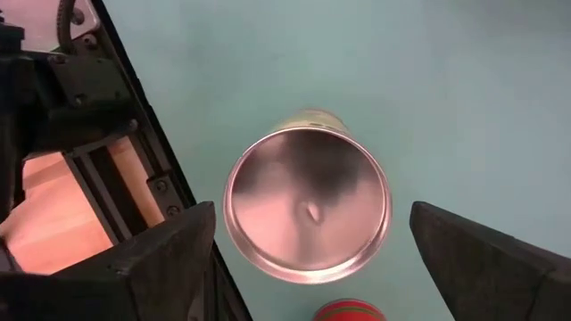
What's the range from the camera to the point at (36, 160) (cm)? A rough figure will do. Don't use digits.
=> twenty-two centimetres
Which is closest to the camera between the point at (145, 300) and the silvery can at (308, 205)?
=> the point at (145, 300)
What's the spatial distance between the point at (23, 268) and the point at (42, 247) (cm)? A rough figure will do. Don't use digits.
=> three centimetres
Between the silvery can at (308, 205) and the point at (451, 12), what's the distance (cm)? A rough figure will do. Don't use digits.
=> sixteen centimetres
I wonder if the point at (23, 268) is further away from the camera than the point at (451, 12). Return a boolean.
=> true
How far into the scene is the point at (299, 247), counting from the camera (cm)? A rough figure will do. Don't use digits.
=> twelve centimetres
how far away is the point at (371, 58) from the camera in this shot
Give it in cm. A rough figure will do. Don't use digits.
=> nineteen centimetres
